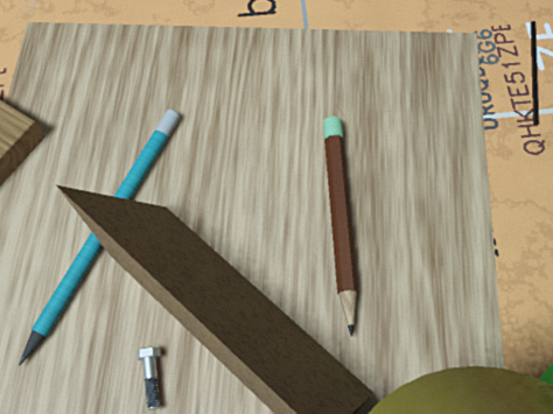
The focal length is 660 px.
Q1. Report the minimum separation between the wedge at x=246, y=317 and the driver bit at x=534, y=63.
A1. 160 mm

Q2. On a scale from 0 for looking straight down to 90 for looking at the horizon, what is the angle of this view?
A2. 24°

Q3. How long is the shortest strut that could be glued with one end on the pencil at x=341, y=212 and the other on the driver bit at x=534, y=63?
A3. 99 mm

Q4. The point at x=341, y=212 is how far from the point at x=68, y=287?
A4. 132 mm

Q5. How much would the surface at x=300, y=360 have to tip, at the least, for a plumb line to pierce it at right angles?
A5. 66°

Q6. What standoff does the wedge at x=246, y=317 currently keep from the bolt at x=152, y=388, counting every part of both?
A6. 14 mm

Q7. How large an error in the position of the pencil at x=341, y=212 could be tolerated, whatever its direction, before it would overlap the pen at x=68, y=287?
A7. 75 mm

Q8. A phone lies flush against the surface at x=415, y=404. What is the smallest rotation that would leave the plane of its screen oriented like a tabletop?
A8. 64°

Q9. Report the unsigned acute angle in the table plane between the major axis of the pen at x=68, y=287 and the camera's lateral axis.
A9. 65°

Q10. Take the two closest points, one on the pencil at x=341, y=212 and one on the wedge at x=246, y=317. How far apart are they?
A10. 12 mm

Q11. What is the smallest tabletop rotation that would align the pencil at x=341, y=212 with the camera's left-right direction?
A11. 88°

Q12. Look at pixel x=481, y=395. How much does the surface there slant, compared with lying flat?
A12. 64°

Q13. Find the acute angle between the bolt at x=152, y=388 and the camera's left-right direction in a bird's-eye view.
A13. 80°

